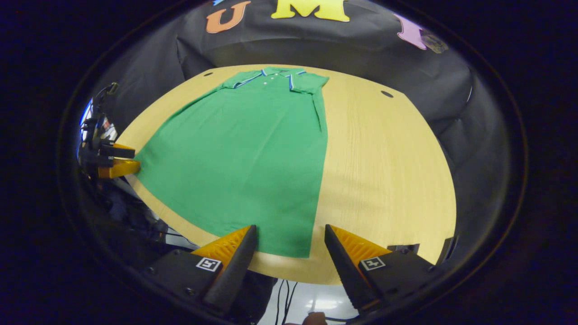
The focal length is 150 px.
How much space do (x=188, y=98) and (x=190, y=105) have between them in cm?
9.5

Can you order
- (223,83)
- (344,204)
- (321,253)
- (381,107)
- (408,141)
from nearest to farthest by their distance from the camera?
(321,253) < (344,204) < (408,141) < (381,107) < (223,83)

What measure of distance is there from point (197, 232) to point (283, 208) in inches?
4.74

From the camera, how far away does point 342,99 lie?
1.063ft

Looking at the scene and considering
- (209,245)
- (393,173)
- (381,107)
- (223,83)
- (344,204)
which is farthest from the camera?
(223,83)

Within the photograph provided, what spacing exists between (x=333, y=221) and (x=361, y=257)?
83mm

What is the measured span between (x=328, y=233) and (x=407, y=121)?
41.8cm

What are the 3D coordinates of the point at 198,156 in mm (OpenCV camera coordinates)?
(-150, -17, 202)

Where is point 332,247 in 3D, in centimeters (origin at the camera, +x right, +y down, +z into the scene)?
(3.9, 8.4, 10.9)

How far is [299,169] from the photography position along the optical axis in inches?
7.68

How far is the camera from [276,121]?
25.2 cm

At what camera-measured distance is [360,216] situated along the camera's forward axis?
0.16 m

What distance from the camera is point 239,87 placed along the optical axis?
1.145 ft

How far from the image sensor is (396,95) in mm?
415

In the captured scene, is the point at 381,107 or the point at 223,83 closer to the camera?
the point at 381,107

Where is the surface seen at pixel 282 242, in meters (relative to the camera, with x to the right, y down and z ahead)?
(-0.008, 0.096, 0.141)

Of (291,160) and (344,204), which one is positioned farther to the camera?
(291,160)

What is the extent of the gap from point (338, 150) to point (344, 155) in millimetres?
12

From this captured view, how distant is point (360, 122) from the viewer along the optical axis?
0.886ft

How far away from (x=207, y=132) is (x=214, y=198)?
14.8 centimetres

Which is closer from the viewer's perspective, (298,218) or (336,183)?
(298,218)

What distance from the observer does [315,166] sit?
199 mm

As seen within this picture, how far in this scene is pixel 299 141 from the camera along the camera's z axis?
0.736 ft
